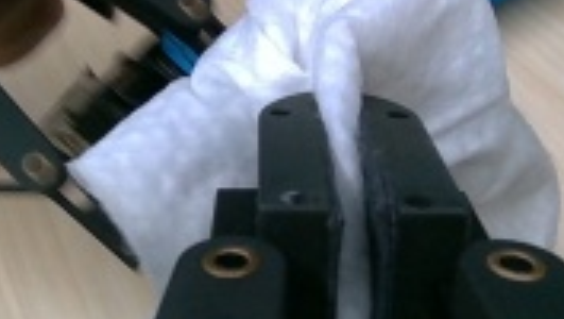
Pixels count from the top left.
What depth does the camera see the spot at (377, 33) at? 94 mm
What distance is the white wipe at (387, 17) from the camera at? 93 mm
Does the spot at (240, 135) or the spot at (482, 298) sit farther from the camera? the spot at (240, 135)
Identify whichever of the spot at (253, 304) and the spot at (380, 113) lies farther from the camera. the spot at (380, 113)
Checking: how far is the spot at (396, 189) from my camera right now? 75 mm
How far does the spot at (288, 94) lie from the point of view of this shot? 98 mm
